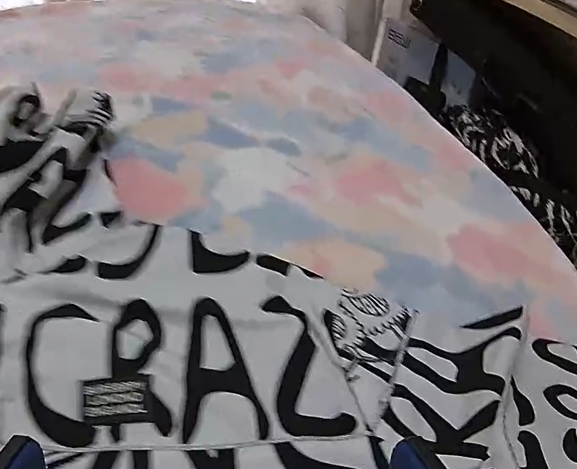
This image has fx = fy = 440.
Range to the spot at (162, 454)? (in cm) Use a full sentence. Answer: From the lens, the spot at (162, 454) is about 21.3 cm away.
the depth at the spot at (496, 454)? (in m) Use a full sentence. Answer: The camera sees the spot at (496, 454) at a depth of 0.237 m.
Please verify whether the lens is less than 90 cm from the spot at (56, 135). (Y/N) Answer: Y
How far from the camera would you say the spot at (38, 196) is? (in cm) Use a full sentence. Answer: From the viewpoint of this photo, the spot at (38, 196) is 32.1 cm away.
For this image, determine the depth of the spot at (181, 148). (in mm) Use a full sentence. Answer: From the viewpoint of this photo, the spot at (181, 148) is 457 mm away.
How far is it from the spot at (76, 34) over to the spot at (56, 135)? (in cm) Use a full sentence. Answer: In the real scene, the spot at (76, 34) and the spot at (56, 135) are separated by 50.8 cm, point to point.
